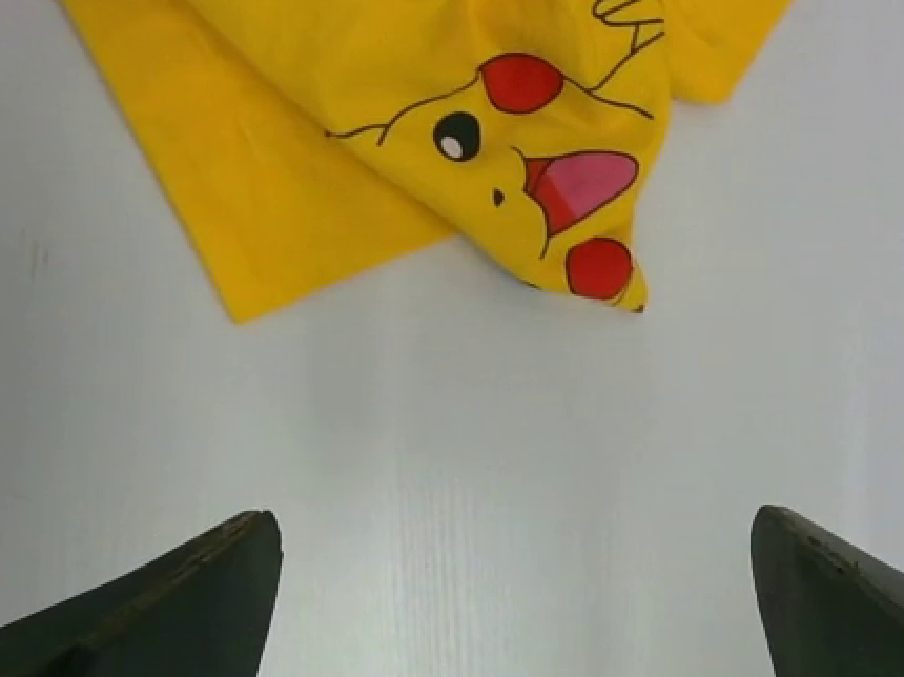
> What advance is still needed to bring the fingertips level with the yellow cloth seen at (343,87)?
8.6in.
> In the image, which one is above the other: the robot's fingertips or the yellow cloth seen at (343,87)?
The yellow cloth seen at (343,87).
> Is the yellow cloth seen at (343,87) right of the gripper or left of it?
Left.
